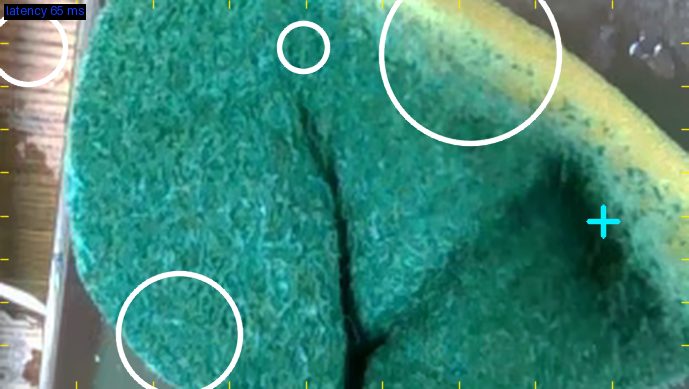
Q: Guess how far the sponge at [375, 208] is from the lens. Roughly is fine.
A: About 3 inches
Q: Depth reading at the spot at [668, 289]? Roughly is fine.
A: About 3 inches
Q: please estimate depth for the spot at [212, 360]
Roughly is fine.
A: About 3 inches
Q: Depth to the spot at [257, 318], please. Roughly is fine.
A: About 3 inches
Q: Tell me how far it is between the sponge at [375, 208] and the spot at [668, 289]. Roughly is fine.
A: About 1 inch
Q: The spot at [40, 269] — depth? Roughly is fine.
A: About 8 inches
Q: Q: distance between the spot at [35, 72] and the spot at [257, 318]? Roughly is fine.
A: About 5 inches
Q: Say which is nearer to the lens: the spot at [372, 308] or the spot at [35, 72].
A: The spot at [372, 308]
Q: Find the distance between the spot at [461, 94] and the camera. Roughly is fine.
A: About 3 inches
